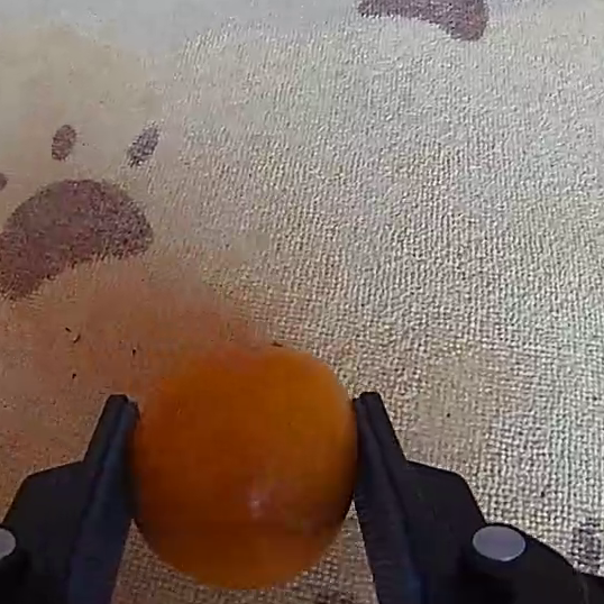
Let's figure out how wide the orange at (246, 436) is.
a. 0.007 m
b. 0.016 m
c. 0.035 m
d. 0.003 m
c
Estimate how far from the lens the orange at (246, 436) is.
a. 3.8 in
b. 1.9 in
a
